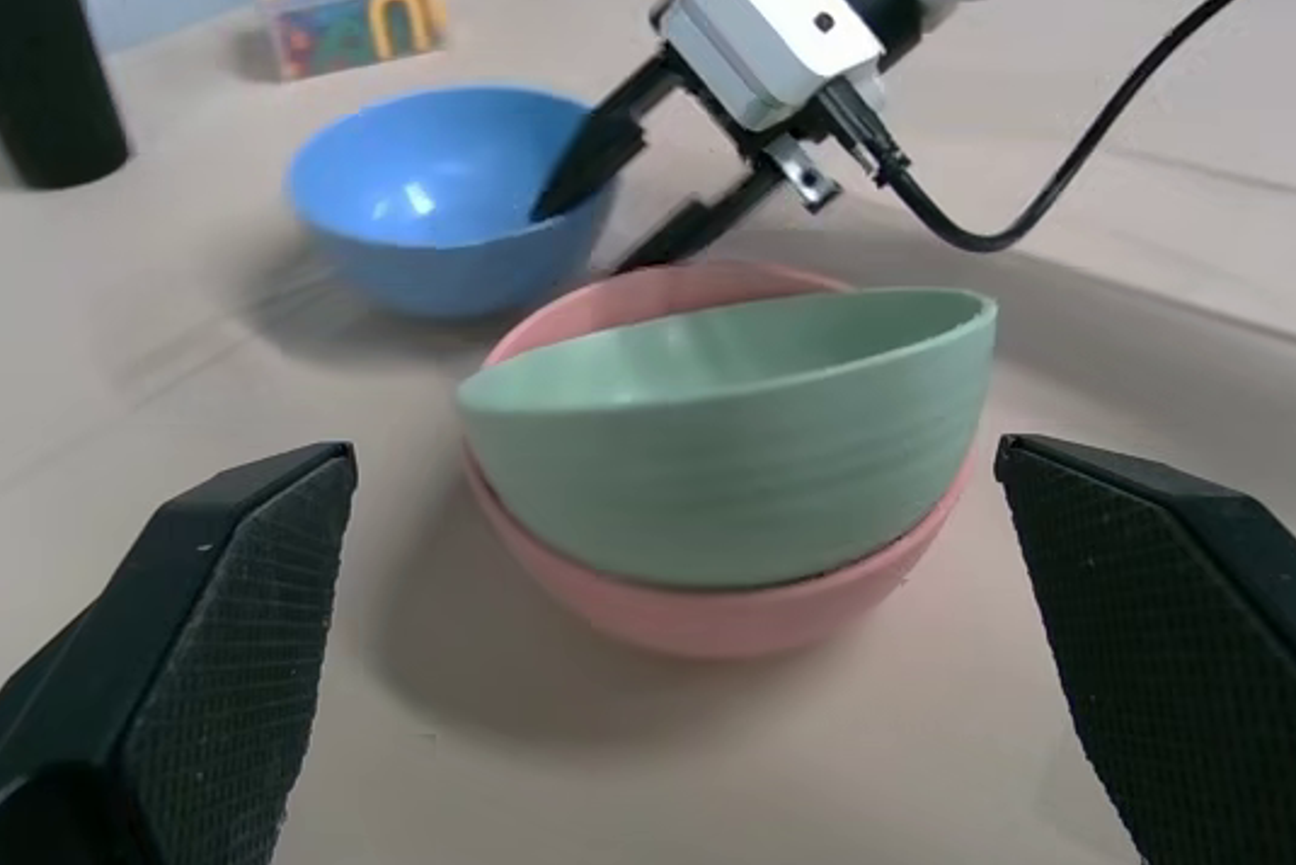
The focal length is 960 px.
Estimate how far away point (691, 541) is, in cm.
19.9
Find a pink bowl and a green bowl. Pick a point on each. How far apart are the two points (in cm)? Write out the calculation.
Pink bowl: pixel (696, 626), depth ≈ 21.7 cm
Green bowl: pixel (754, 444), depth ≈ 18.4 cm
Gap in the image plane ≈ 4.4 cm
Depth gap = 21.7 − 18.4 = 3.3 cm
Distance = √(gap in the image plane² + depth gap²) = √(4.4² + 3.3²) = 5.5 cm
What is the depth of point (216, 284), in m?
0.44
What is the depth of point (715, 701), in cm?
25.1
